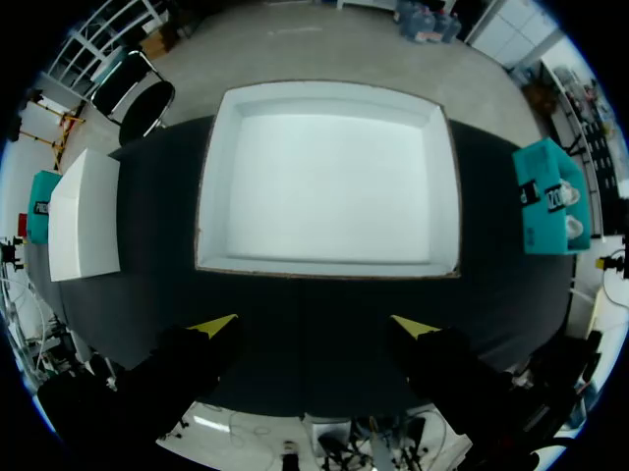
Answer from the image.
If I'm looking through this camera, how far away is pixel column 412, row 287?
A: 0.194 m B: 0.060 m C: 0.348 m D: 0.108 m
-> C
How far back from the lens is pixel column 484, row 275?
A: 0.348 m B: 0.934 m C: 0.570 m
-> A
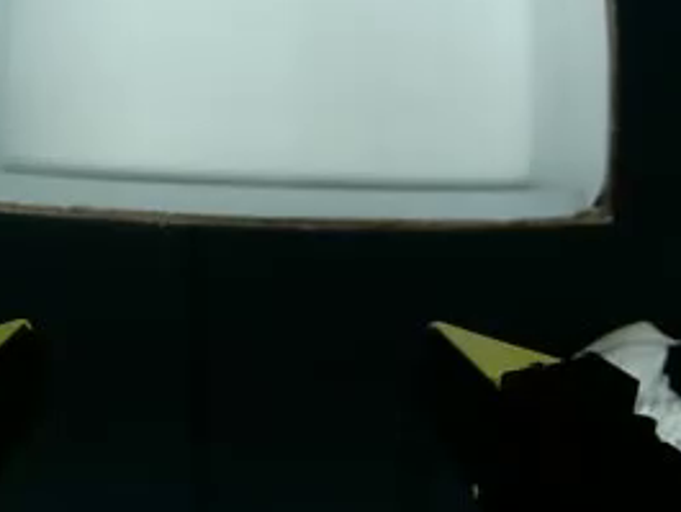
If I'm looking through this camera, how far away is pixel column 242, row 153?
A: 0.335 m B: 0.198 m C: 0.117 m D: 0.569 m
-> A
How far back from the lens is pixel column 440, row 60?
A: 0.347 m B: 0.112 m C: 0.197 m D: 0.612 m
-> A
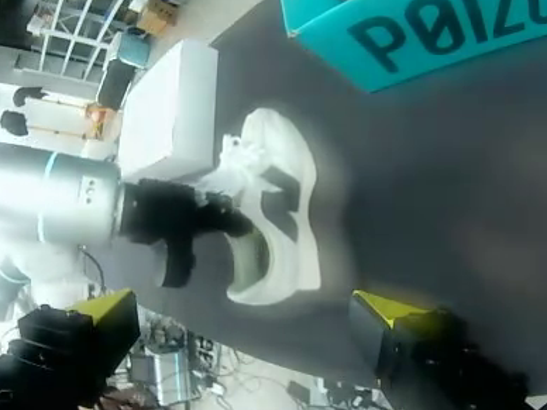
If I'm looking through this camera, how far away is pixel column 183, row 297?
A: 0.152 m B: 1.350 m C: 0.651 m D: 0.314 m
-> C
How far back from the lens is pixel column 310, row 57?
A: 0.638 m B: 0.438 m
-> B
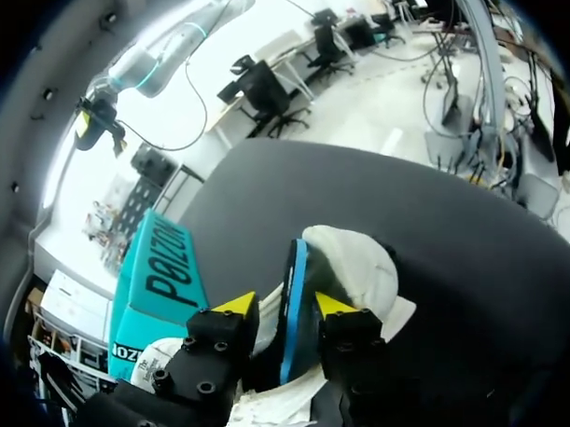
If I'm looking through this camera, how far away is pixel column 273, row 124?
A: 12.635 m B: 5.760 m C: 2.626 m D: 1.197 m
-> C
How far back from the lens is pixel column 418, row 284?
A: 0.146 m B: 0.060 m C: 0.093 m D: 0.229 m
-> A
